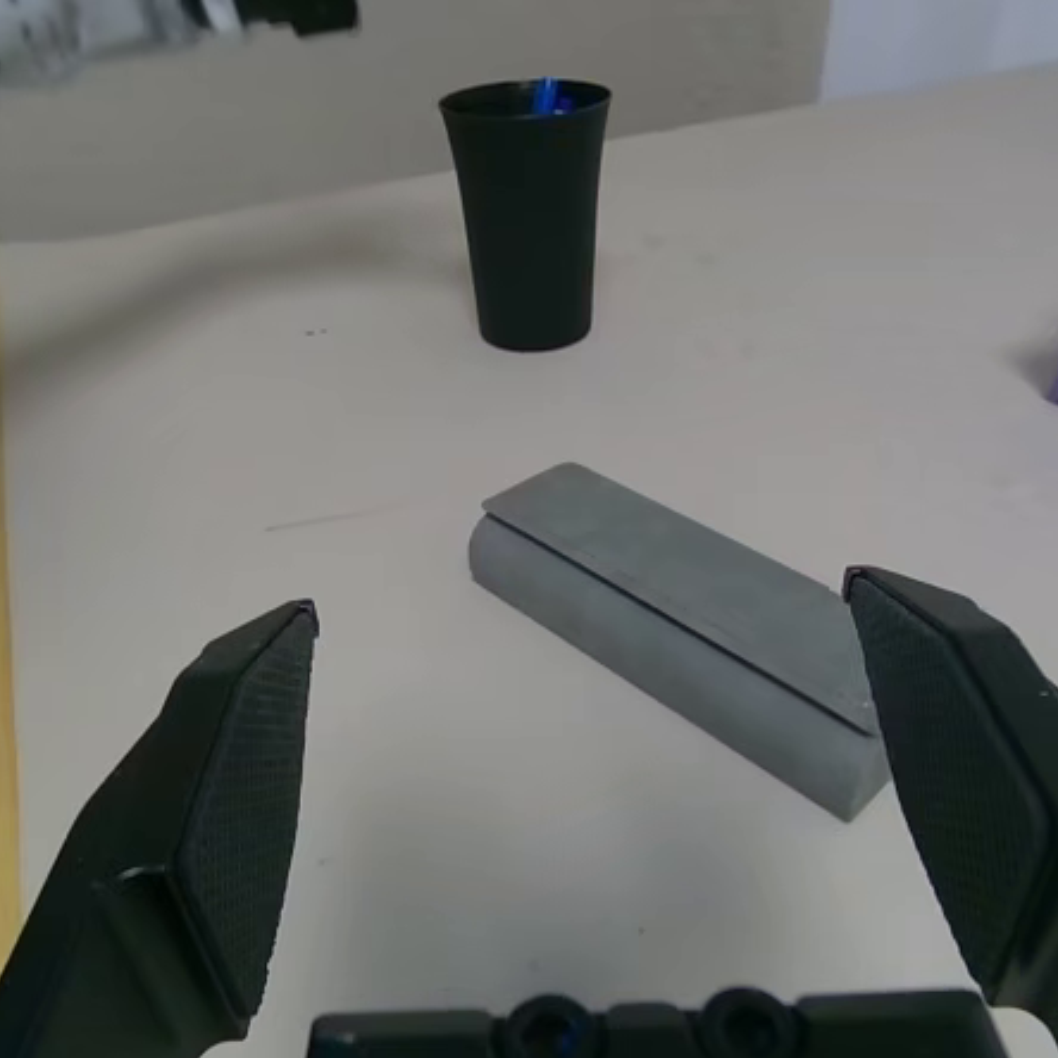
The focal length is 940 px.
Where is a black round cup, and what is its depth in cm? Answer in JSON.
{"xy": [527, 167], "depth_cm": 43.5}
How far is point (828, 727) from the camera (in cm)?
24.4
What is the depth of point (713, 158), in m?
0.765
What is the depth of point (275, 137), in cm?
111.2
